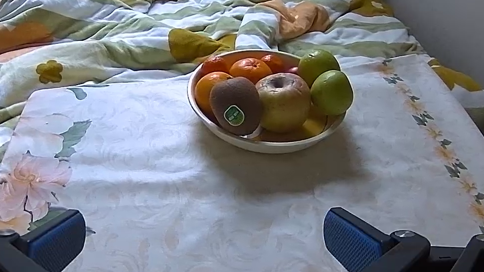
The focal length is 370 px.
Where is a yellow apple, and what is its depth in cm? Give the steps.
Position in the image: (282, 101)
Opposite edges: (280, 72), (289, 132)
Apparent size = √((289 − 280)² + (132 − 72)²) = 61 px
Physical size ≈ 6.9 cm
Depth = focal length × physical size ÷ apparent size = 370 × 6.9 ÷ 61 = 41.9 cm
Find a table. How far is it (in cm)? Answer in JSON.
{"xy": [179, 228], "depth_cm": 34.0}
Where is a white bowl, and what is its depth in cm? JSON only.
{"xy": [244, 141], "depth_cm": 38.2}
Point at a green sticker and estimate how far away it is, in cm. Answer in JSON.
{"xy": [234, 117], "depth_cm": 37.4}
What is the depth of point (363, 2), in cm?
117.9
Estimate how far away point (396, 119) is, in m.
0.460
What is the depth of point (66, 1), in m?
0.947
